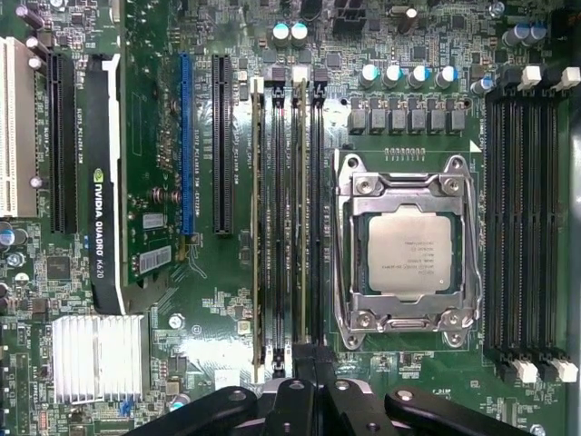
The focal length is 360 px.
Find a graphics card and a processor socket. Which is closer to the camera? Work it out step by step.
Graphics card: pixel (104, 201), depth ≈ 11.8 cm
Processor socket: pixel (408, 250), depth ≈ 18.4 cm
Depths: 11.8 < 18.4
Closer: graphics card
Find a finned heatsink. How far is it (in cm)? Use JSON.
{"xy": [95, 357], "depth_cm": 17.8}
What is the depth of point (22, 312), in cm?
18.6
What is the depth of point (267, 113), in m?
0.185
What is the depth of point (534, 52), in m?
0.192
